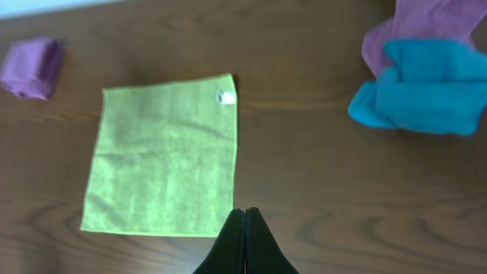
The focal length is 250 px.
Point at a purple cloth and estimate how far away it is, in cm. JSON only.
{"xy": [29, 74], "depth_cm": 56.6}
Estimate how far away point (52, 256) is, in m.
0.462
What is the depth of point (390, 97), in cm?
37.0
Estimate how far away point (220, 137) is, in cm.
46.6
